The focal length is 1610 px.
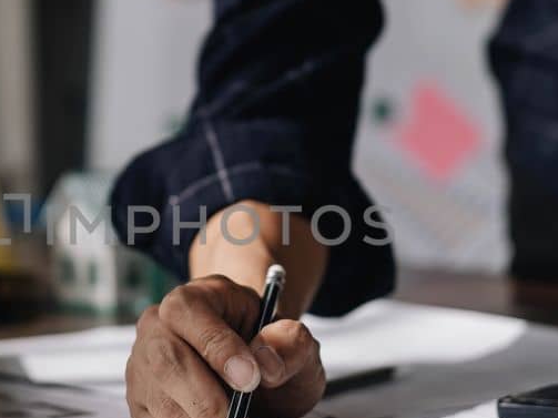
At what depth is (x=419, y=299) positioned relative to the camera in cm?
135

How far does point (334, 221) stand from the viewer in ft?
3.26

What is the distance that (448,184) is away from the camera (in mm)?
2526

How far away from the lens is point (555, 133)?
157 cm

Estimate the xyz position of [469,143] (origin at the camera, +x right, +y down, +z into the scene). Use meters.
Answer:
(0.29, -0.10, 2.48)

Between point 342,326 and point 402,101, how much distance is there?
1429 mm

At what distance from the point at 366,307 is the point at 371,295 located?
0.68 ft

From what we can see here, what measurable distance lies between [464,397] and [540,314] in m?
0.36

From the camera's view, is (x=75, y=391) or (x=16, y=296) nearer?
(x=75, y=391)

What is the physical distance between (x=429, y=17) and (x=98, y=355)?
1.57 meters

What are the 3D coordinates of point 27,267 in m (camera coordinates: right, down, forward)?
(-0.22, 0.05, 1.38)

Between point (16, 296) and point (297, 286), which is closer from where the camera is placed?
point (297, 286)

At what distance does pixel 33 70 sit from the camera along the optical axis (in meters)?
3.11

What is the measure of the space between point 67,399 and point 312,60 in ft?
0.97

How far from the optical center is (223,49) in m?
1.06

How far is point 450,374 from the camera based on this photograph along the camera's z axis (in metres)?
0.94

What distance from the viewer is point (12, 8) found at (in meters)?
3.08

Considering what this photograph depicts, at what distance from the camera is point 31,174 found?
3.08 meters

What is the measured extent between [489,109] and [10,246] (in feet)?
4.03

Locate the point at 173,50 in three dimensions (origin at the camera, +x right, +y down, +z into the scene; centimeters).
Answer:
(-19, -29, 296)

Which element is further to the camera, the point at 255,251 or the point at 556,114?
the point at 556,114
